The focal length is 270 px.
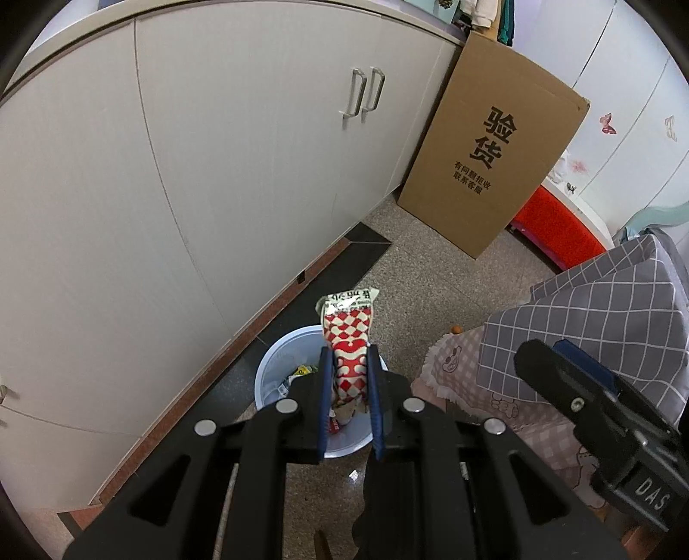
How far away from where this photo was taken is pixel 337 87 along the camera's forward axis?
343 mm

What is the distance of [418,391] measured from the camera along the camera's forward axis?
0.626 metres

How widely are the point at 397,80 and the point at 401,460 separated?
2.165ft

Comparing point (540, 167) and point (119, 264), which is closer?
point (119, 264)

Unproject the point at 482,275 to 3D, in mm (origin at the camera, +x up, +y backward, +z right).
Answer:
(51, -1020, 573)

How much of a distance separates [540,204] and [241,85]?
1.340 m

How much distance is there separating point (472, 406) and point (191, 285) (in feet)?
1.883

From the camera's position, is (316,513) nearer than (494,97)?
Yes

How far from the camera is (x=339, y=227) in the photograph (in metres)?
0.809

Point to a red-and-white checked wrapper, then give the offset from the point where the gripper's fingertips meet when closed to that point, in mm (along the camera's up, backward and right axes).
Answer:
(348, 340), offset (10, 8, 1)

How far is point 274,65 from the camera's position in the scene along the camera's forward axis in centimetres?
22.3

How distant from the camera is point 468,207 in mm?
928

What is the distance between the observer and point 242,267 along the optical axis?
48.2cm

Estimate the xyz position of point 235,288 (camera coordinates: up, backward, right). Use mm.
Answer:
(-2, -507, -226)

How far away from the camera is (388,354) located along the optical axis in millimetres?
776

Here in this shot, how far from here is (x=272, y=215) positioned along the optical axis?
1.503ft

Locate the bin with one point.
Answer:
(269,379)

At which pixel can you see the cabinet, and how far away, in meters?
(215, 172), 0.282 meters

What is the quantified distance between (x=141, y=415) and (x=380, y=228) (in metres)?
1.006

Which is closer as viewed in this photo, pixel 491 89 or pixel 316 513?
pixel 316 513
